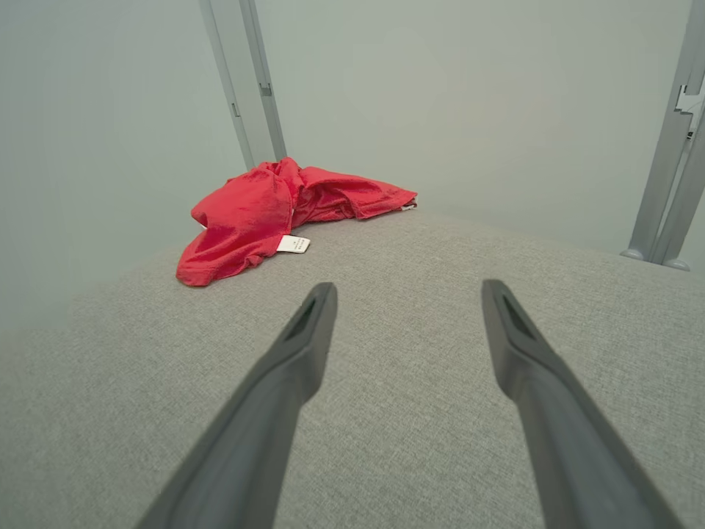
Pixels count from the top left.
Given 25 centimeters, is point [703, 501] nearer the camera than that? (Y/N)
=> Y
Is point [57, 290] farther from the camera than point [402, 345]? (Y/N)
=> Y
What is the distance between the camera and point [195, 90]? Tell me briefly.
=> Looking through the camera, point [195, 90] is about 96.0 centimeters away.
Let me know how far beyond point [222, 453] point [628, 127] sits along the viewing direction. Tell me briefly.
=> Taking point [222, 453] as the reference, point [628, 127] is farther away by 44.1 centimeters.
Would you say point [138, 205] lies more than 130 centimeters from where the camera is? (Y/N)
=> N
